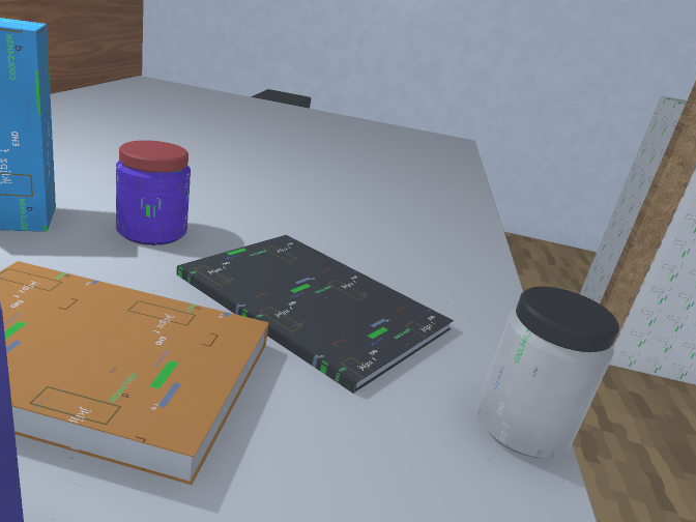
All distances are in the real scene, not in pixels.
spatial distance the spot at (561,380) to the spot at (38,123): 527 millimeters
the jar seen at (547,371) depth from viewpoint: 380 millimeters
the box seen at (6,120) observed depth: 532 millimeters
